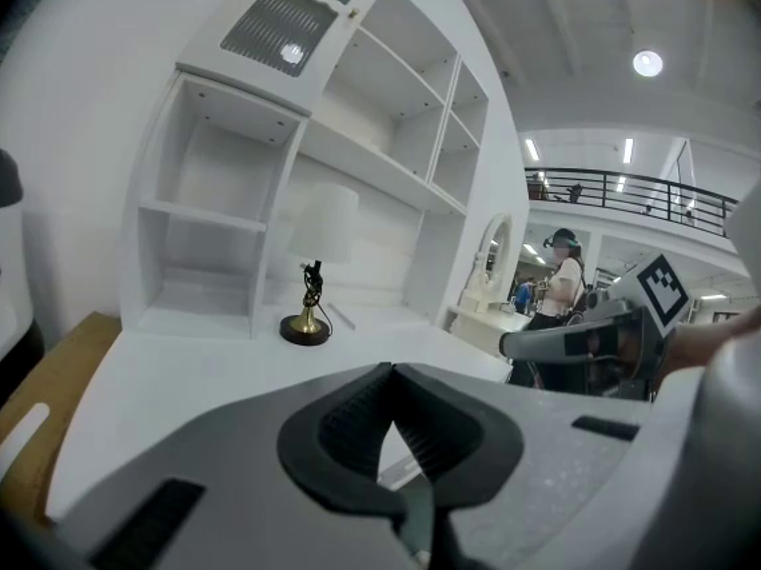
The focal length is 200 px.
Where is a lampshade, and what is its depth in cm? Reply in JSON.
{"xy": [323, 231], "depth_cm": 42.1}
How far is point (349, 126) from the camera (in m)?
0.626
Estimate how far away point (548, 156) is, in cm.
339.5
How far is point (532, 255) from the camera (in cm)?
401.9
